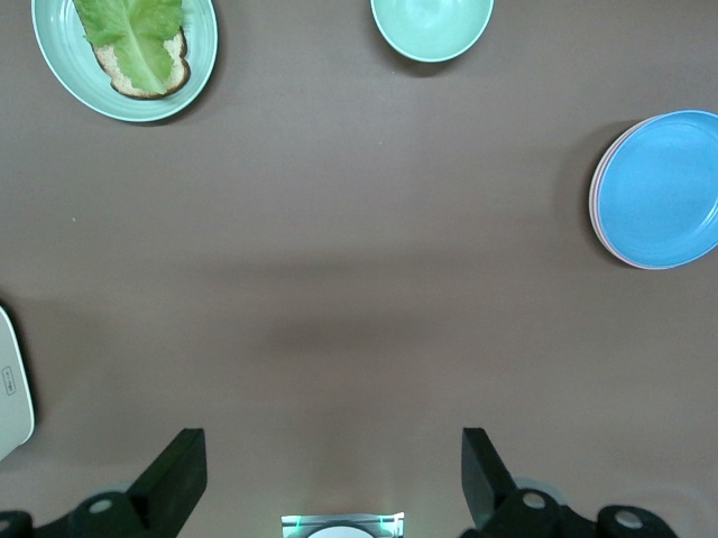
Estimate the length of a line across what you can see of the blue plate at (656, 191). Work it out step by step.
Physical size ≈ 19.5 cm
Edge pixels: (656, 118), (656, 268)
Size in pixels = 268 - 118 = 150 px
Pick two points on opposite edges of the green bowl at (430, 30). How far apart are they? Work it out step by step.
Physical size ≈ 11.2 cm
Edge pixels: (380, 31), (482, 31)
Size in pixels = 482 - 380 = 102 px
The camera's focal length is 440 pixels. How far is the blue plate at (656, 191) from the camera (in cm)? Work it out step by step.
Distance from the camera = focal length * physical size / size in pixels = 440 * 19.5 / 150 = 57.2 cm
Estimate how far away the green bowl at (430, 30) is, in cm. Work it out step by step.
Distance from the camera = focal length * physical size / size in pixels = 440 * 11.2 / 102 = 48.3 cm
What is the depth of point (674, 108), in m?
0.553
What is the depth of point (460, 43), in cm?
49.0
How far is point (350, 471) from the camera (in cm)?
66.8
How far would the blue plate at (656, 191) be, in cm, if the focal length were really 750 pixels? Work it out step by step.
Distance from the camera = focal length * physical size / size in pixels = 750 * 19.5 / 150 = 97.5 cm
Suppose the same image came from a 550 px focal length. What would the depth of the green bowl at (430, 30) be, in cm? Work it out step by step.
Distance from the camera = focal length * physical size / size in pixels = 550 * 11.2 / 102 = 60.4 cm
